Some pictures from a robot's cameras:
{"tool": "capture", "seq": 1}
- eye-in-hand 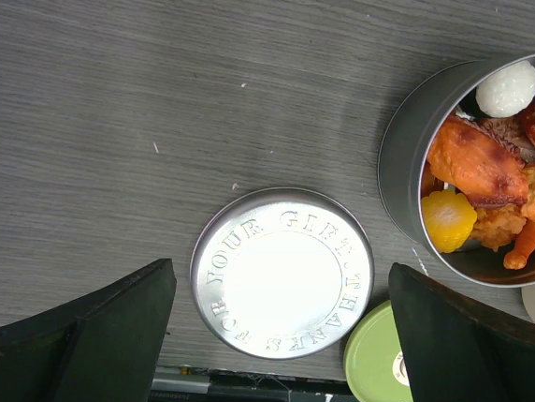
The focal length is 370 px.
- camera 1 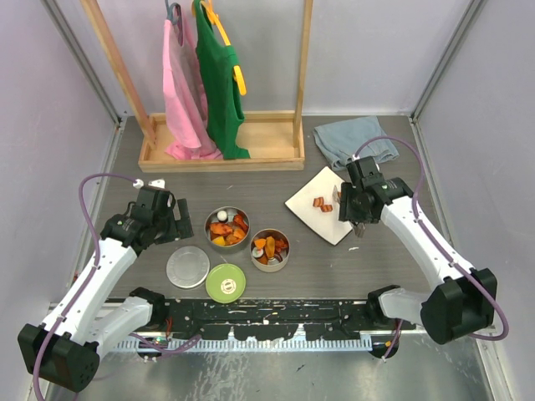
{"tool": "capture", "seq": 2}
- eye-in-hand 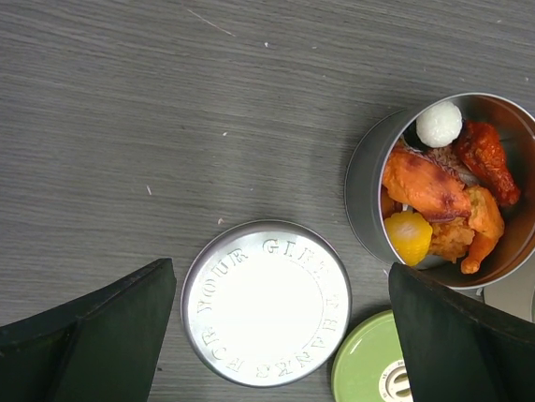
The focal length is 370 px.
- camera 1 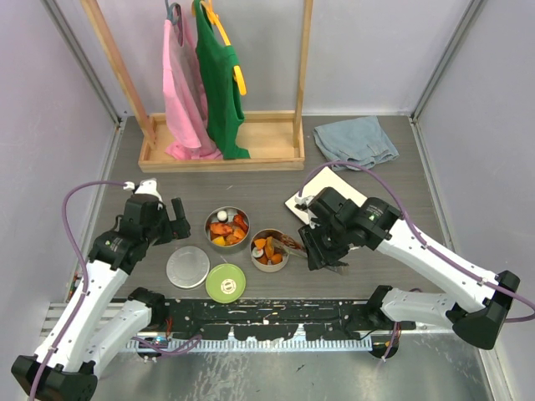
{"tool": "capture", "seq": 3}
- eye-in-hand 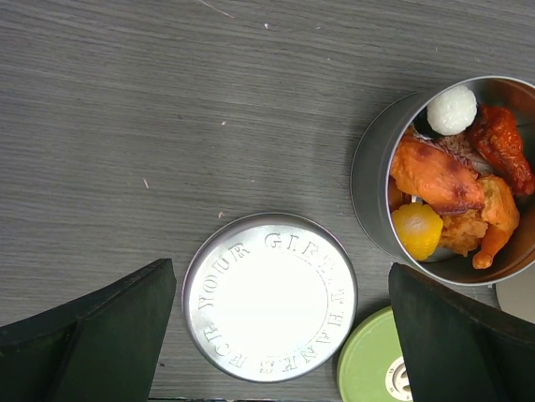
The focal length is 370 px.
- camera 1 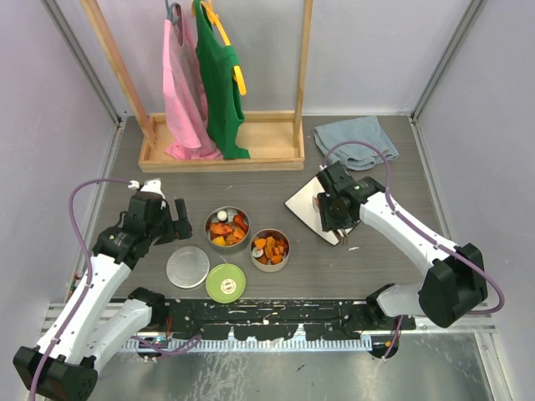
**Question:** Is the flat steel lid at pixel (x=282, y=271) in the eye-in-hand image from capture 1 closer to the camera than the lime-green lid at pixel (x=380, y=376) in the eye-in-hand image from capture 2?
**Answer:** Yes.

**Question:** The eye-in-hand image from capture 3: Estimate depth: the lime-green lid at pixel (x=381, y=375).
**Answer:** About 0.302 m.

